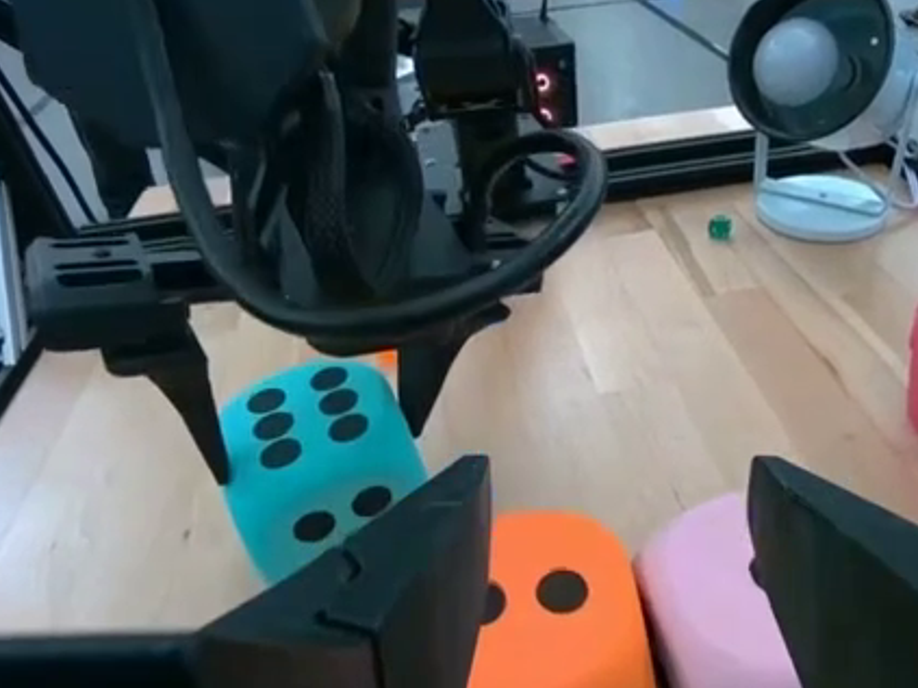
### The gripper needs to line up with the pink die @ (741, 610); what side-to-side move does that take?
Estimate: 4.4 centimetres to the right.

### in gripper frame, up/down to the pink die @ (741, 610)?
Move 9.3 centimetres down.

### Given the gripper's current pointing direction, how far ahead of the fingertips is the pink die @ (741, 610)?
Something like 8.2 centimetres.

